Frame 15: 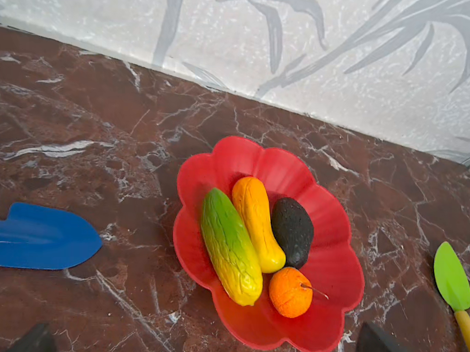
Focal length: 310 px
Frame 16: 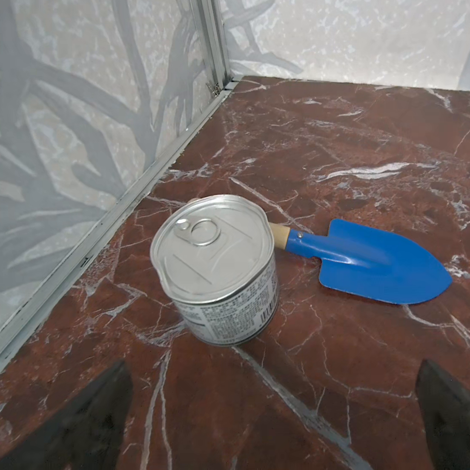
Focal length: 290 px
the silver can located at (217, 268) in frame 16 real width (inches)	2.6
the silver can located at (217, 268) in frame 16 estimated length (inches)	3.7
